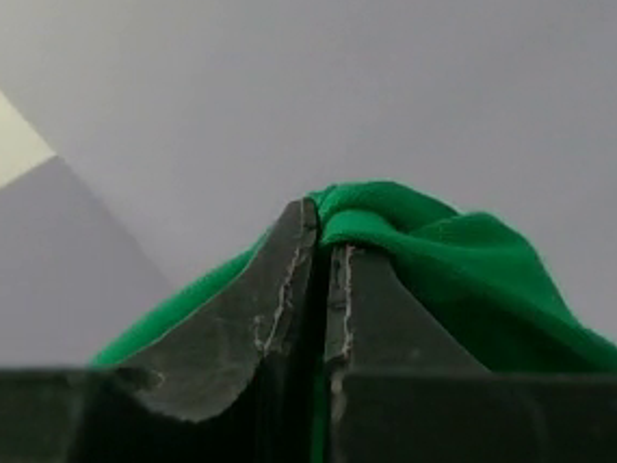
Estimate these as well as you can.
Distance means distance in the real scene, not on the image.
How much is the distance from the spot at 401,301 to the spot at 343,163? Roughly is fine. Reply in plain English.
As the crow flies, the spot at 401,301 to the spot at 343,163 is 817 mm.
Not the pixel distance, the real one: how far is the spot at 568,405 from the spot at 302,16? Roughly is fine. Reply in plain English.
Taking depth into account, the spot at 568,405 and the spot at 302,16 are 830 mm apart.
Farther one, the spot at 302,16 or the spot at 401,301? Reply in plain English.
Depth comparison of the spot at 302,16 and the spot at 401,301: the farther is the spot at 302,16.
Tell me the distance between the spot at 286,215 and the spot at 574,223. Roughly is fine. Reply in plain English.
The segment joining the spot at 286,215 and the spot at 574,223 has a length of 734 mm.
